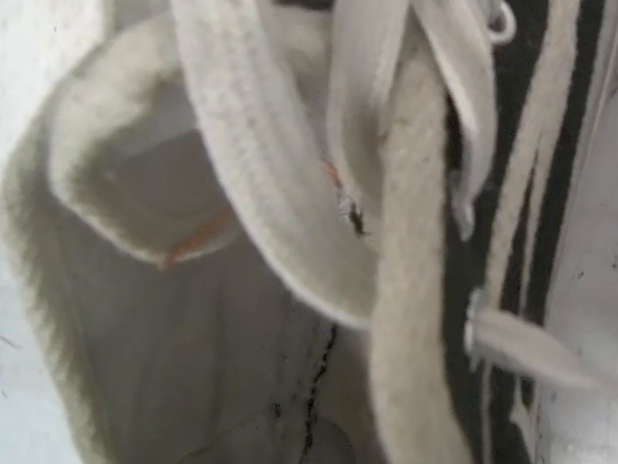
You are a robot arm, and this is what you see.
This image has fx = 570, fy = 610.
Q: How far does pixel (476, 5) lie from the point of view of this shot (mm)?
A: 76
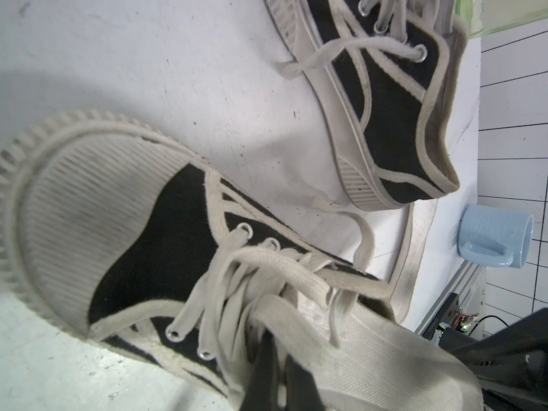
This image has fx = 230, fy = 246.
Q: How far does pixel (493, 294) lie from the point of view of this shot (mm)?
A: 559
